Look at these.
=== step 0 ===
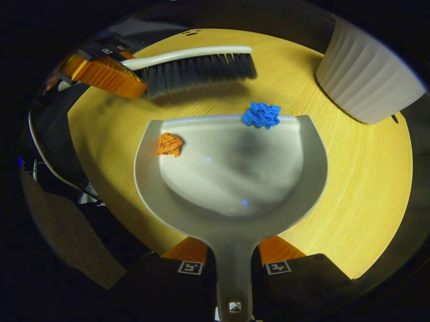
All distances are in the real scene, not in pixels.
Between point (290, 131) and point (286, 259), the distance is 16.3 centimetres.
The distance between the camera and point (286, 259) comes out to 6.6 centimetres.
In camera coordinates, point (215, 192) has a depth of 16.1 centimetres.
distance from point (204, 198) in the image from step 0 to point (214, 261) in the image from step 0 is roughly 8.9 centimetres
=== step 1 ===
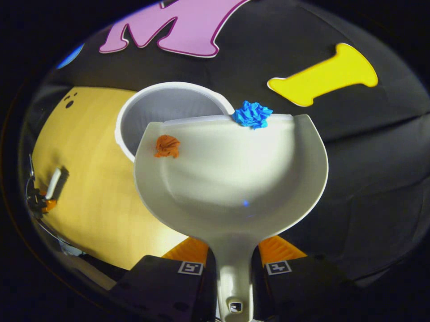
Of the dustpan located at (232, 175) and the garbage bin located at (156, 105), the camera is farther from the garbage bin.
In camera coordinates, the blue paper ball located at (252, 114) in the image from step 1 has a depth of 16.7 centimetres.
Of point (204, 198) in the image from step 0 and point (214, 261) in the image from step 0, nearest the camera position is point (214, 261) in the image from step 0.
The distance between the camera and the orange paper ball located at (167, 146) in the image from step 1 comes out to 18.4 centimetres.
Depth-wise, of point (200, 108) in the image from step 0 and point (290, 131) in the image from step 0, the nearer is point (290, 131) in the image from step 0.
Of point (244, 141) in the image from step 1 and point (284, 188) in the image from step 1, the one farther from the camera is point (244, 141) in the image from step 1.
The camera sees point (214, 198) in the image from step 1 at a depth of 16.1 centimetres.
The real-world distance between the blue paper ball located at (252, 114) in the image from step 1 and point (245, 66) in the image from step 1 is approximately 23.4 centimetres.
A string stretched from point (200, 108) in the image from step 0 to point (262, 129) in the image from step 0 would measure 10.5 centimetres.
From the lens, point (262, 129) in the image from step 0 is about 17.0 centimetres away.
